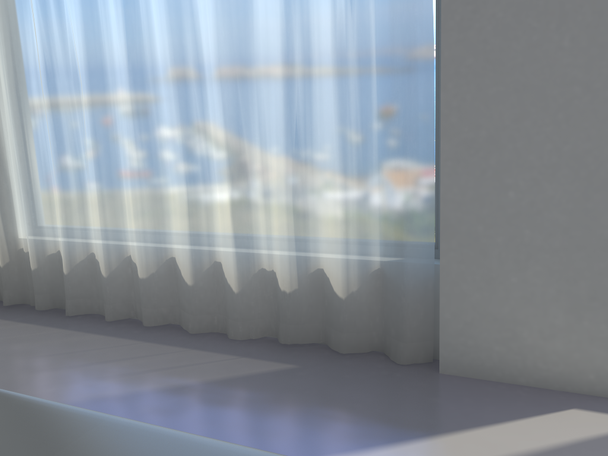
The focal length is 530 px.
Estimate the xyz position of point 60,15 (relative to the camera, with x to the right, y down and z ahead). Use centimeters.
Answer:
(-147, -128, 318)

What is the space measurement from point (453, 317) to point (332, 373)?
64cm

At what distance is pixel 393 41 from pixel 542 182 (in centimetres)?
90

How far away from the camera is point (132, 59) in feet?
9.78

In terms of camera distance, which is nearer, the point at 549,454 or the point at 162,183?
the point at 549,454

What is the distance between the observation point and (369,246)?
267cm

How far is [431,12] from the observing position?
2.34 m

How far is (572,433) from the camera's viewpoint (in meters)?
2.00

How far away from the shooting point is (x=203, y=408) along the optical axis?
2298mm

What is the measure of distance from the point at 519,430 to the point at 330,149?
148 cm

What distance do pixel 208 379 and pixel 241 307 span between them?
502mm

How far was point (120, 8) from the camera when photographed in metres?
2.94

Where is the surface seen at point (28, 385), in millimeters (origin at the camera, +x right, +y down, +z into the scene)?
(-1356, 774, 2594)

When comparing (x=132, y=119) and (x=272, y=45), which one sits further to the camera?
(x=132, y=119)

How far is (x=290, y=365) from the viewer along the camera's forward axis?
2.69 metres

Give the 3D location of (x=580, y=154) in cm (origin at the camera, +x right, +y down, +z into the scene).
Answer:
(111, -30, 212)

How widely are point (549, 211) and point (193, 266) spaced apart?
1900mm

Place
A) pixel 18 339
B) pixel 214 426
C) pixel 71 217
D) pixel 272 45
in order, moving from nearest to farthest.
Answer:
pixel 214 426, pixel 272 45, pixel 18 339, pixel 71 217

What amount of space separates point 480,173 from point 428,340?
87 cm

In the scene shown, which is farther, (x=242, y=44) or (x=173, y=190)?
(x=173, y=190)

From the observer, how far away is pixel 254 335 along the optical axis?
118 inches

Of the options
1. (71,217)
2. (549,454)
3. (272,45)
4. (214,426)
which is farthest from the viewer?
(71,217)

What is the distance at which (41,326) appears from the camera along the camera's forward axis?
134 inches
